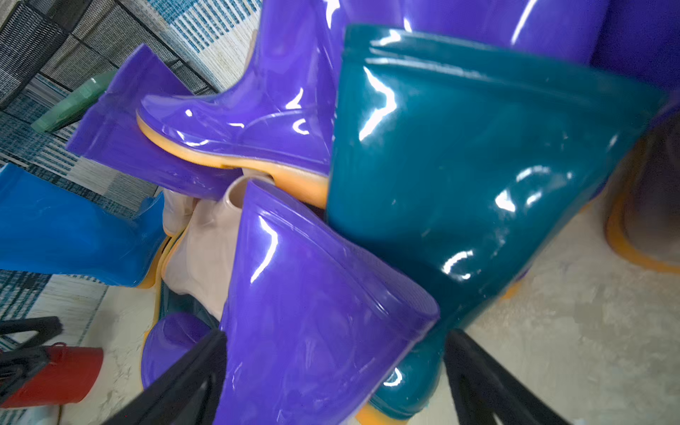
Q1. Am I to the right of the upright teal boot at [479, 147], meaning I should slide left?
A1. no

Q2. in gripper-cam coordinates, is the upright teal boot at [479, 147] an up move or a down move? Answer in a sentence.
A2. Go up to aim at the upright teal boot at [479, 147].

Q3. Measured only along the gripper's pointing direction, how far away from the fingertips is the upright teal boot at [479, 147]? Tell me briefly.
A3. 6.8 cm forward.

